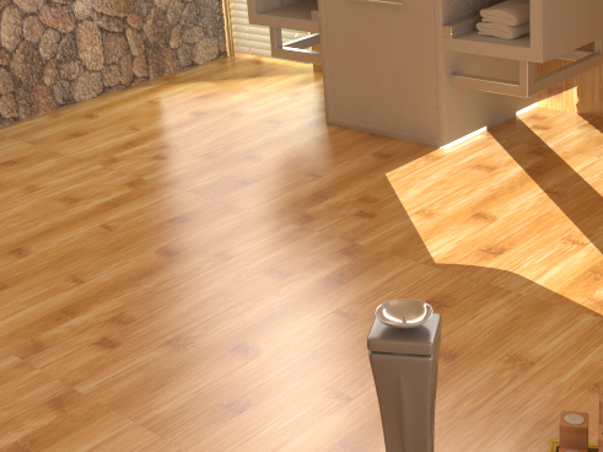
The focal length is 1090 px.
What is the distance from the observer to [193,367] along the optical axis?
2169 millimetres

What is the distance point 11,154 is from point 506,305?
1.86 metres

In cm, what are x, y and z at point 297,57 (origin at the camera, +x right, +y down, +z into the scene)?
(-1, -56, 359)

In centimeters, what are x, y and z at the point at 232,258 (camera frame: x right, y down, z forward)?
(-17, 8, 264)

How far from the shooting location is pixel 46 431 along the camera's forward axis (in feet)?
6.55

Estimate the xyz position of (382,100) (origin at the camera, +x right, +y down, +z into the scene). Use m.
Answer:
(0.25, -0.39, 3.36)

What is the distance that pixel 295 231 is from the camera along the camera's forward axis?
2.76m

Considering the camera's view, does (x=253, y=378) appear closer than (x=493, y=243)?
Yes

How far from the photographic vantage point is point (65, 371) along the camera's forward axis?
2191 mm

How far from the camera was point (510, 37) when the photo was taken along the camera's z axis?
9.91 feet

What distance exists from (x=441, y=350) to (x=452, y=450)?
0.33 meters

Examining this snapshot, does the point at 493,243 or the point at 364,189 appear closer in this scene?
the point at 493,243

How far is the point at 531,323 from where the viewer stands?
224 cm

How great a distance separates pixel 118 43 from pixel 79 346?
203 cm

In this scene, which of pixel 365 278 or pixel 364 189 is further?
pixel 364 189

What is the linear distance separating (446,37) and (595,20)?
1.37ft

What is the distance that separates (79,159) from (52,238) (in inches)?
25.2

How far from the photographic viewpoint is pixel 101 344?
228 centimetres

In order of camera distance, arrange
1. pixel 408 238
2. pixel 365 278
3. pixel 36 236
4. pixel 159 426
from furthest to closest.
1. pixel 36 236
2. pixel 408 238
3. pixel 365 278
4. pixel 159 426

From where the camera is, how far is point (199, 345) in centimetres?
225

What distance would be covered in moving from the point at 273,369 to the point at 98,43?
220 centimetres

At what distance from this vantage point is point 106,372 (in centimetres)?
218

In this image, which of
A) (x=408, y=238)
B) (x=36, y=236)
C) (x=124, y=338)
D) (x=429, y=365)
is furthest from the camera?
(x=36, y=236)
